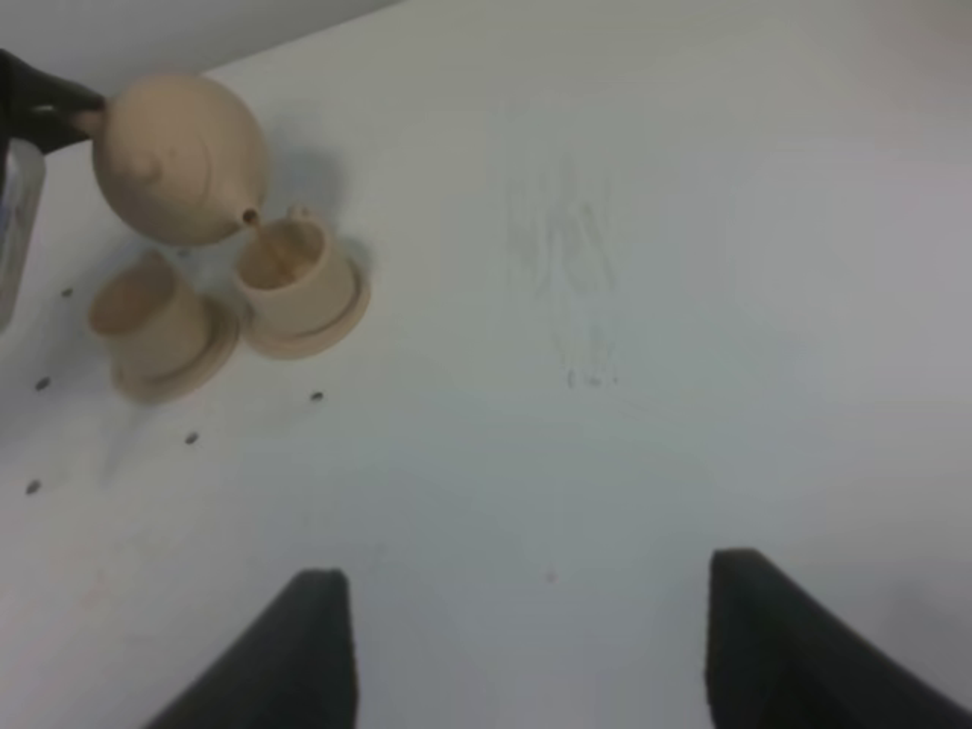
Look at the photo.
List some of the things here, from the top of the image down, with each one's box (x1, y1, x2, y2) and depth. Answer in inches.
beige cup: [235, 207, 369, 358]; 20.1 in
beige cup: [88, 254, 238, 402]; 20.2 in
beige saucer: [243, 261, 371, 360]; 22.1 in
beige saucer: [112, 296, 240, 404]; 22.3 in

